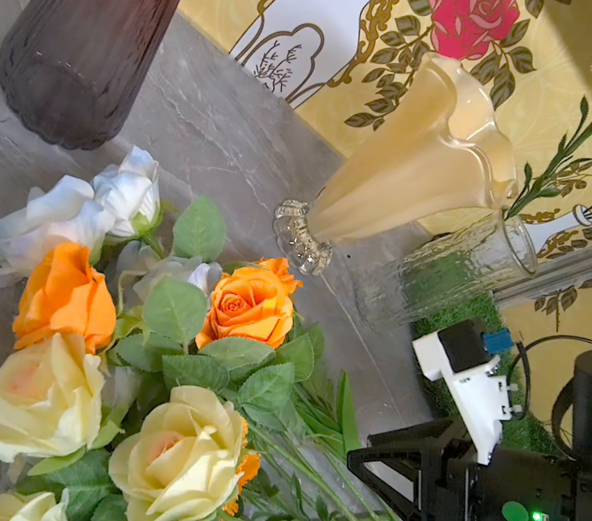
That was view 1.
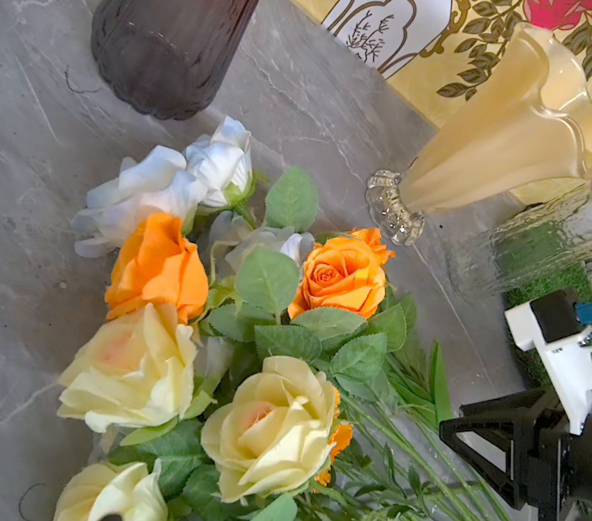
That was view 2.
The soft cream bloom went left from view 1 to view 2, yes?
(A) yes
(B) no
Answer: (B)
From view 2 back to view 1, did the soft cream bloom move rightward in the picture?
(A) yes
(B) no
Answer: (B)
